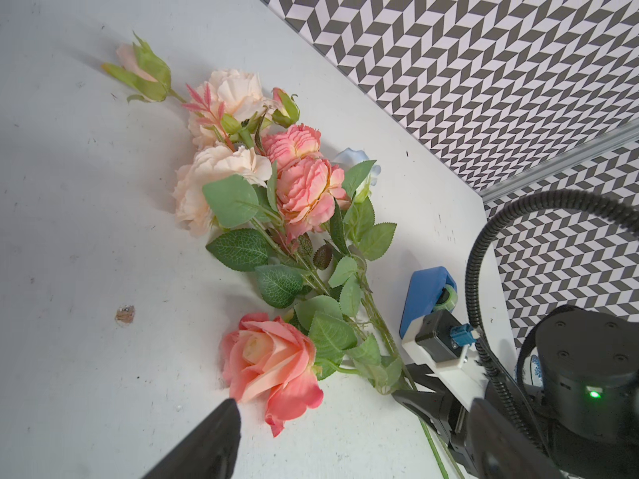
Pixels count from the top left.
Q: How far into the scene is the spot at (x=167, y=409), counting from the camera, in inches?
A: The camera is 6.9 in from the spot at (x=167, y=409).
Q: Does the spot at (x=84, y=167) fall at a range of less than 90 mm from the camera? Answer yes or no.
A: No.
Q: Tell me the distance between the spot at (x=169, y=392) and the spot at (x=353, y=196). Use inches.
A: Roughly 8.2 in.
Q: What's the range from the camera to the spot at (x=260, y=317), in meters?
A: About 0.226 m.
